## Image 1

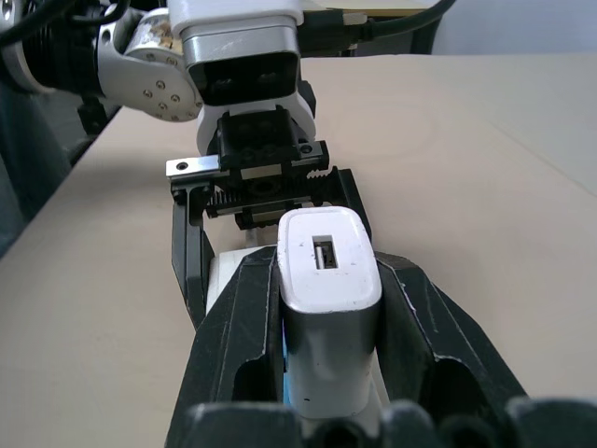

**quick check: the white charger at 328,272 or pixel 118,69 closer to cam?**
Comparing the white charger at 328,272 with pixel 118,69, the nearer to the camera is the white charger at 328,272.

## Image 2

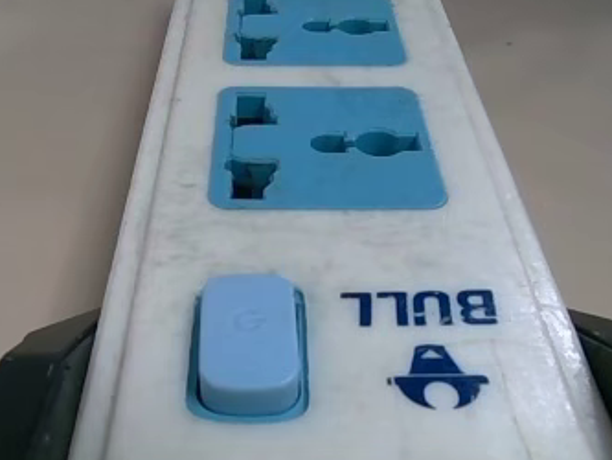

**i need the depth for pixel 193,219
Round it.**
Pixel 193,219 is at a depth of 9 cm.

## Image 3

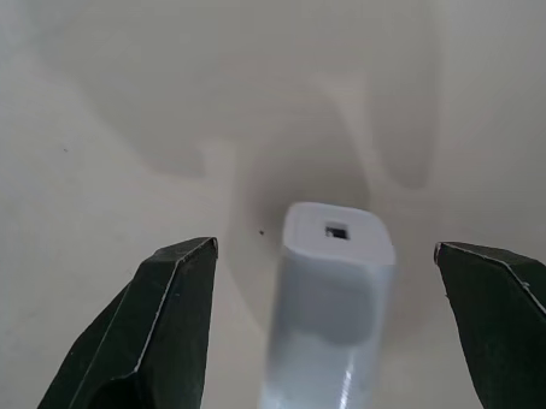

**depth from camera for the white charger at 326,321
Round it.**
The range from the camera to the white charger at 326,321 is 10 cm.

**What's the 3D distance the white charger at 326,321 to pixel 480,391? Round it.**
A straight line from the white charger at 326,321 to pixel 480,391 would be 3 cm long.

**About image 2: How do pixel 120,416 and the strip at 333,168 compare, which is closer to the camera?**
From the camera's viewpoint, the closer of pixel 120,416 and the strip at 333,168 is pixel 120,416.

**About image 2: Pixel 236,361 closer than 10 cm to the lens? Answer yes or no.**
yes

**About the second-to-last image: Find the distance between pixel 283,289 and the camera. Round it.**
The distance from the camera to pixel 283,289 is 8 cm.

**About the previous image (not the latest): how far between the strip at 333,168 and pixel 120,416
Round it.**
The distance from the strip at 333,168 to pixel 120,416 is 5 cm.

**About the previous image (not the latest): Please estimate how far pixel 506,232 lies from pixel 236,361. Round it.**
The straight-line distance between pixel 506,232 and pixel 236,361 is 4 cm.

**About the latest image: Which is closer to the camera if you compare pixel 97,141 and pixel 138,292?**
Of pixel 97,141 and pixel 138,292, nearest the camera position is pixel 138,292.

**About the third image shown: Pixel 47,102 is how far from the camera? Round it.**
The distance between the lens and pixel 47,102 is 12 cm.

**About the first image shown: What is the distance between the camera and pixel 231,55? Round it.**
Seen from the camera, pixel 231,55 lies at a depth of 12 cm.

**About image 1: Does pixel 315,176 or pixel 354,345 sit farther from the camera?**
Looking at pixel 315,176 and pixel 354,345, the one further back is pixel 315,176.

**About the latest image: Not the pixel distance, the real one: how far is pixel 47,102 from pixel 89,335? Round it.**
A straight line from pixel 47,102 to pixel 89,335 would be 7 cm long.

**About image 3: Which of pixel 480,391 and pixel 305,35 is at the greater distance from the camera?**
From the camera's viewpoint, the farther of pixel 480,391 and pixel 305,35 is pixel 305,35.

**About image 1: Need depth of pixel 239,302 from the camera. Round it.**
Seen from the camera, pixel 239,302 lies at a depth of 7 cm.

